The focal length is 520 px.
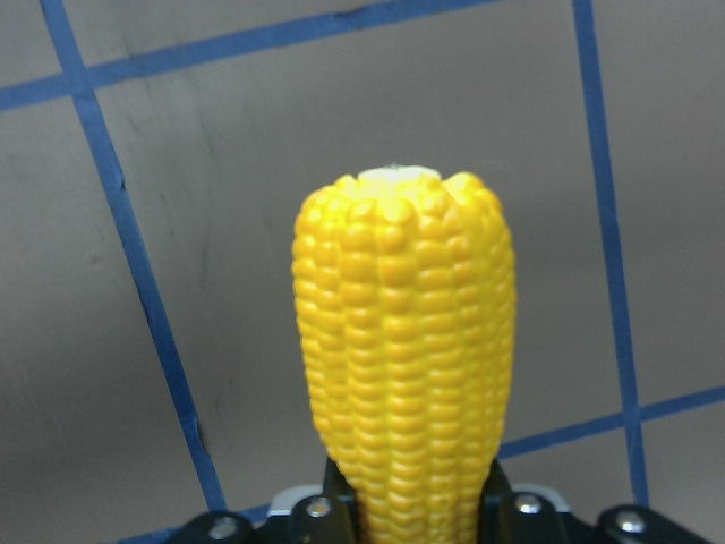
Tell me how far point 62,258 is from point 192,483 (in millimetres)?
136

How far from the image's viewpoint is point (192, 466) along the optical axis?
282mm

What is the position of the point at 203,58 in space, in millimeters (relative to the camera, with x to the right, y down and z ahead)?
(-76, -99, 243)

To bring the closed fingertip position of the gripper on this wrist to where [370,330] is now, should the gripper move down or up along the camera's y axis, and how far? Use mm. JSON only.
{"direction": "up", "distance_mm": 48}

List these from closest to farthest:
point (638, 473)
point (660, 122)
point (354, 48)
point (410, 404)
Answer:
point (410, 404), point (354, 48), point (660, 122), point (638, 473)

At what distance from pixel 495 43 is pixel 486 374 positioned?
0.202 m

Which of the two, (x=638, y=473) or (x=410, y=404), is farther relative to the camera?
(x=638, y=473)

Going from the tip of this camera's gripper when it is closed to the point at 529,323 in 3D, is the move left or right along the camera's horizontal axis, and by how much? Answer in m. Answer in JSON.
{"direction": "right", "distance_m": 0.076}

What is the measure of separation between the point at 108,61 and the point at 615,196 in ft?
0.846

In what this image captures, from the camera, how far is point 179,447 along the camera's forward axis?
280mm

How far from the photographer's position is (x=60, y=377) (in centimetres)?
26.6

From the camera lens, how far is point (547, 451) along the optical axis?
0.988 feet

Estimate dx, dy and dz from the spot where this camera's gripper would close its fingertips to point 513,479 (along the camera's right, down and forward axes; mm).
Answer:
(73, 62, 142)

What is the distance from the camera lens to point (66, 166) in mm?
247

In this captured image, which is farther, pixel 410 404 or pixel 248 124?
pixel 248 124

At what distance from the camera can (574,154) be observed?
10.55 inches

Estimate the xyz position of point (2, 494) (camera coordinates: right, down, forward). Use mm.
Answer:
(-193, 119, 276)

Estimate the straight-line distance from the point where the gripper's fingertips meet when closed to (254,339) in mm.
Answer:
134

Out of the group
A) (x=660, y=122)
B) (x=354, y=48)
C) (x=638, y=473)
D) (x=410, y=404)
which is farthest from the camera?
(x=638, y=473)

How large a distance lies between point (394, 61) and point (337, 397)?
192mm

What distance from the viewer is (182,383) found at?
0.895 feet

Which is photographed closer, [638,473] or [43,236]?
[43,236]

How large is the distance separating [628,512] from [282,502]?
0.075 m

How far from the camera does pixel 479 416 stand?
10.7 centimetres

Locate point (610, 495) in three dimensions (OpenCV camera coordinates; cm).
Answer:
(14.4, 13.4, 31.1)

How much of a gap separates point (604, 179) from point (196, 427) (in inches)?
9.86

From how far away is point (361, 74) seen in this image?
25.1 cm
